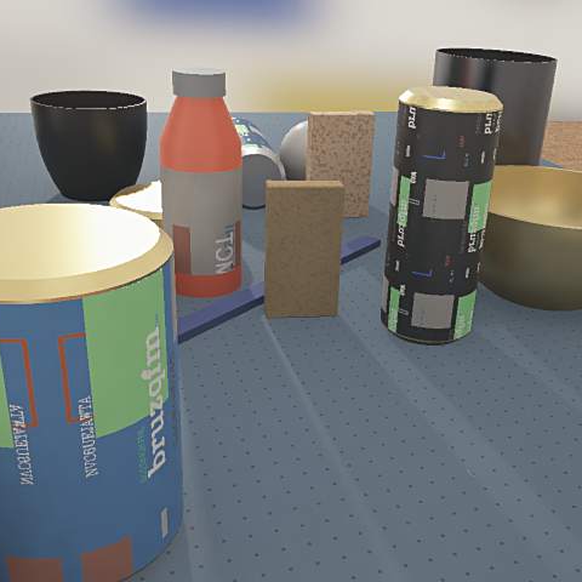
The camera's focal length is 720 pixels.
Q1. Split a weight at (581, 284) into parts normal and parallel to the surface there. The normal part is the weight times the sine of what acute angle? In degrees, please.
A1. 25°

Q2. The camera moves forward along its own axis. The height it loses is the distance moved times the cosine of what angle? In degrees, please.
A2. 66°

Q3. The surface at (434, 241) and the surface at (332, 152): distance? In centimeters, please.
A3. 23 cm

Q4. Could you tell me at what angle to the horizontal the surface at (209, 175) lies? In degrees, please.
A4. 89°

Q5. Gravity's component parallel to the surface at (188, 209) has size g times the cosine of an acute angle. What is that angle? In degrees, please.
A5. 0°

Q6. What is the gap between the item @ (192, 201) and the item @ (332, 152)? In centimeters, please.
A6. 13 cm

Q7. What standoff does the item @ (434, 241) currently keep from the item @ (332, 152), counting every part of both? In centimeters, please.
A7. 17 cm

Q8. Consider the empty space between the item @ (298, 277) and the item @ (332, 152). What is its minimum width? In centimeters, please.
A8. 17 cm

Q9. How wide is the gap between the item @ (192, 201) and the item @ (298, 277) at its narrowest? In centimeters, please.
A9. 3 cm

